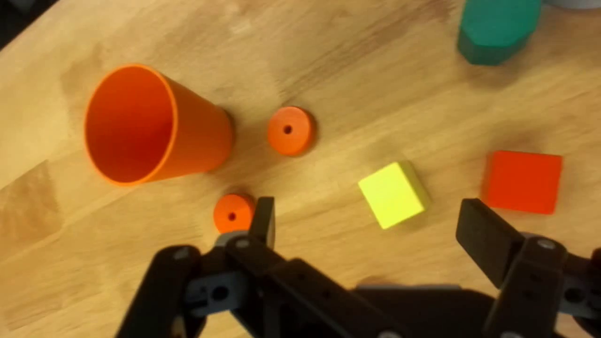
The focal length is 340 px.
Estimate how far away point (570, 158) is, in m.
0.205
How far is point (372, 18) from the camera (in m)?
0.246
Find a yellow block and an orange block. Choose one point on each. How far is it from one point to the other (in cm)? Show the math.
Yellow block: pixel (393, 190), depth ~ 21.2 cm
Orange block: pixel (520, 188), depth ~ 18.8 cm
Offset in the image plane ~ 6.3 cm
Depth offset = 21.2 - 18.8 = 2.4 cm
Distance = sqrt(offset in the image plane**2 + depth offset**2) = sqrt(6.3**2 + 2.4**2) = 6.7 cm
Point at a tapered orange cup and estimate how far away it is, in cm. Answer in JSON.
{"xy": [159, 137], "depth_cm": 28.2}
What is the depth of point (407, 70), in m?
0.237
